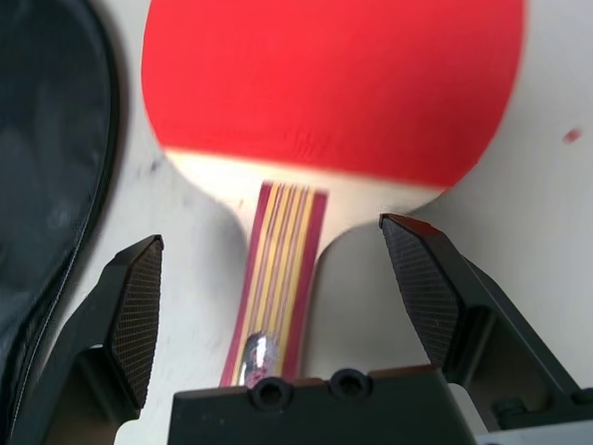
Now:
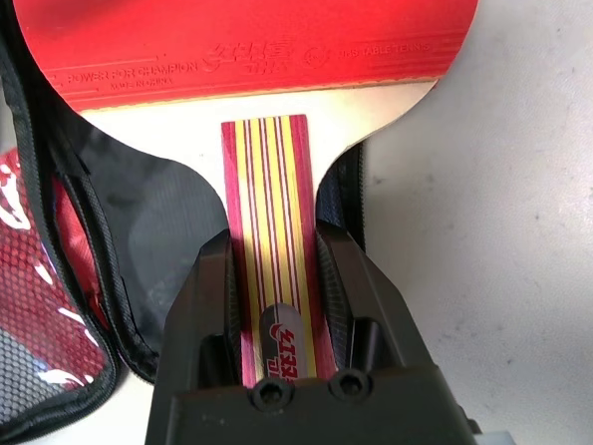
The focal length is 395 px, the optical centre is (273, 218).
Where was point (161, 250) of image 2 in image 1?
out of view
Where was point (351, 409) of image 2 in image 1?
on the gripper
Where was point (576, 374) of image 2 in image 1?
out of view
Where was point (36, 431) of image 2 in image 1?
out of view
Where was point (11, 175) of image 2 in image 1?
out of view
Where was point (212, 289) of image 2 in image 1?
on the gripper
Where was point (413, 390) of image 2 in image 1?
on the gripper
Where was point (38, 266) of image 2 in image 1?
out of view
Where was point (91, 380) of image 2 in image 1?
out of view
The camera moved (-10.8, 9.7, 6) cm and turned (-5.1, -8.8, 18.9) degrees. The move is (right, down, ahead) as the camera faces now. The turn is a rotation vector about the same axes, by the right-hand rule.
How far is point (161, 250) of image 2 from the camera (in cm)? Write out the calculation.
Same point in image 1: out of view, so can't triangulate
Depth by eye ≈ 17.5 cm
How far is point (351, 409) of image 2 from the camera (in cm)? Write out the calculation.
Same point in image 1: it moves with the camera, so can't triangulate
Depth by eye ≈ 6.0 cm
